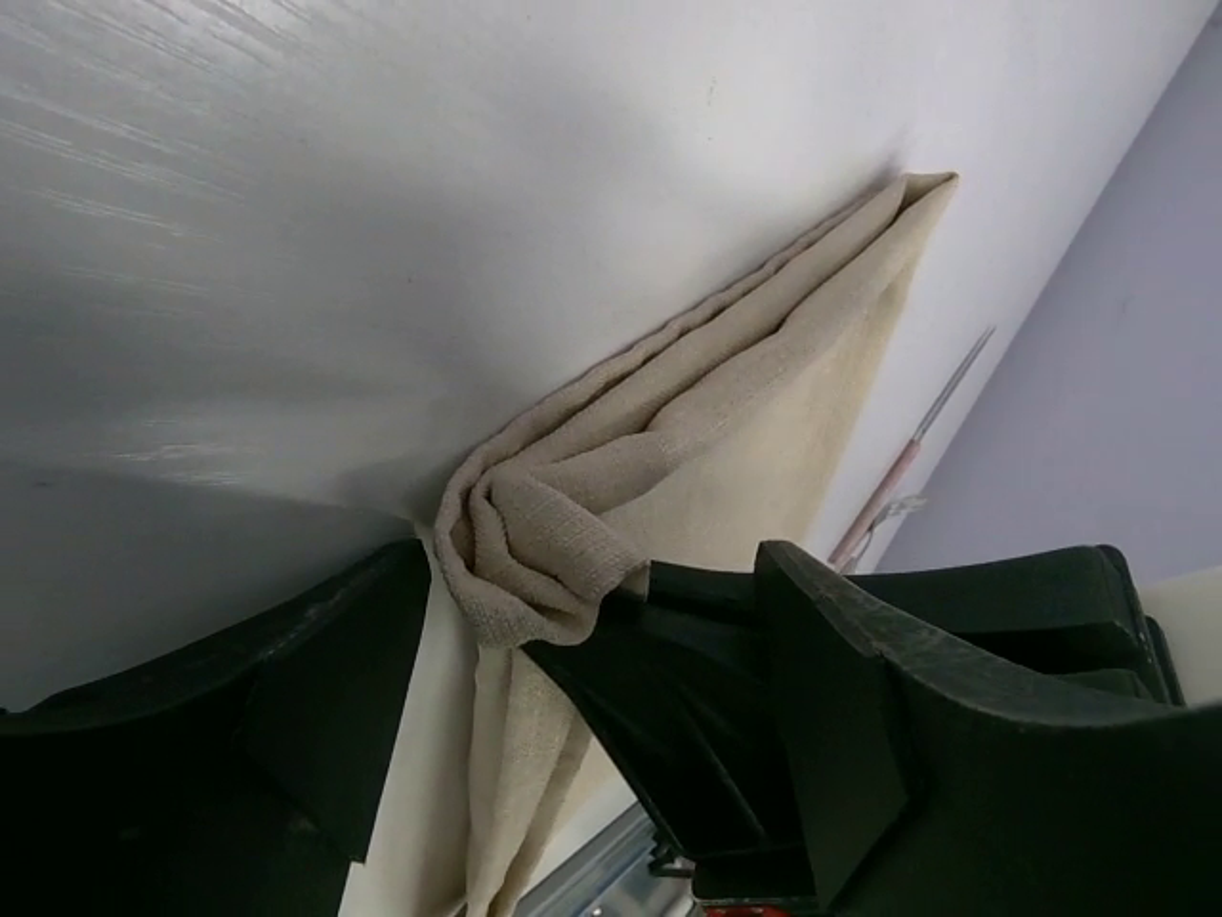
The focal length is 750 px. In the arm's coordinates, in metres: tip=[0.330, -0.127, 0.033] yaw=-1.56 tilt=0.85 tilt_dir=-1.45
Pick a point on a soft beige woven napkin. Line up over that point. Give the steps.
Soft beige woven napkin: pixel (694, 447)
Spot straight below the gripper: (587, 550)
Error right in the image ≈ 0.038 m
Error up in the image ≈ -0.001 m
Image right, in the arm's axes = (cos(yaw), sin(yaw)) = (cos(-1.56), sin(-1.56)) = (0.011, -1.000)
Image up, in the arm's axes = (-sin(yaw), cos(yaw)) = (1.000, 0.011)
Move = error right * image right + error up * image up = 0.038 * (0.011, -1.000) + (-0.001) * (1.000, 0.011) = (-0.001, -0.038) m
Goal = tip + move = (0.330, -0.127) + (-0.001, -0.038) = (0.329, -0.165) m
Distance to move = sqrt((-0.001)^2 + (-0.038)^2) = 0.038 m
Lined up before moving (within 0.02 m)? 0.038 >= 0.02, so no
